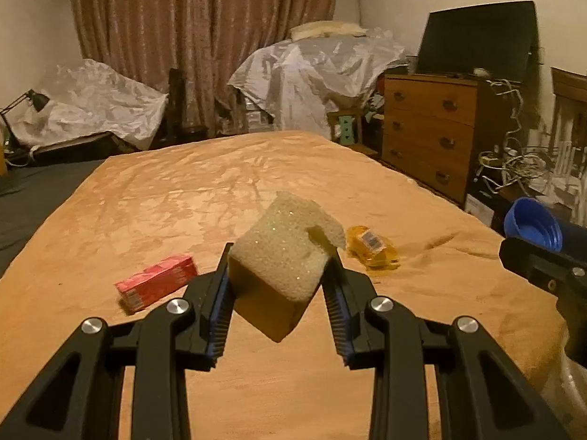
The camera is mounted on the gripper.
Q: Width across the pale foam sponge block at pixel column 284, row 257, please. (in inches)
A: Around 1.1 inches, I'd say.
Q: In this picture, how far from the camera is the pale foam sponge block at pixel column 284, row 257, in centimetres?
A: It's roughly 8.3 centimetres from the lens.
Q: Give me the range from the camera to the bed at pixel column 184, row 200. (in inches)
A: Roughly 29.1 inches from the viewpoint.
